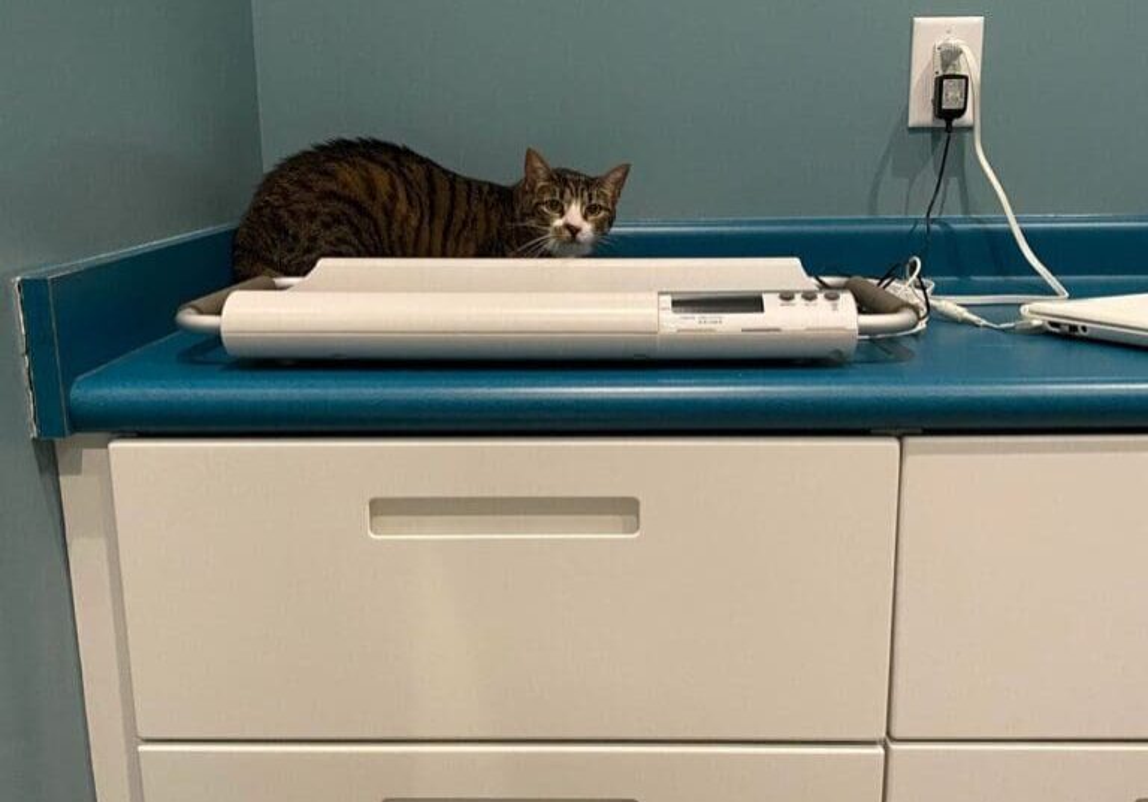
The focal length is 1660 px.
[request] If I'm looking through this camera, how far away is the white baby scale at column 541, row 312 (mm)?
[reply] About 1290 mm.
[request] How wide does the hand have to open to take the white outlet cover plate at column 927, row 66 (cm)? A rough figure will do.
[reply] About 8 cm.
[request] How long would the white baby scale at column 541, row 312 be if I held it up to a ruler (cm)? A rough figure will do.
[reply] About 57 cm.
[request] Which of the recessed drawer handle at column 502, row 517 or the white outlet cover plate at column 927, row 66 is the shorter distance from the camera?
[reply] The recessed drawer handle.
